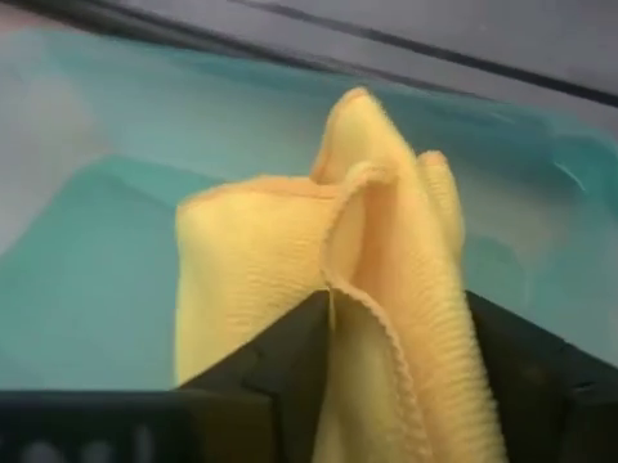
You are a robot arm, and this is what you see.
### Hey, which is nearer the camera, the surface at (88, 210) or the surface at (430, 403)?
surface at (430, 403)

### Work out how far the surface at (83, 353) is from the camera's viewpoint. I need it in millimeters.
177

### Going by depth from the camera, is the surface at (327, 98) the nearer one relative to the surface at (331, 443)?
no

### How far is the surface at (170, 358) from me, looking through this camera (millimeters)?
171

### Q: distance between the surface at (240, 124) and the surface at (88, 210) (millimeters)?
92

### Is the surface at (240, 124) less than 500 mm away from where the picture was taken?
yes

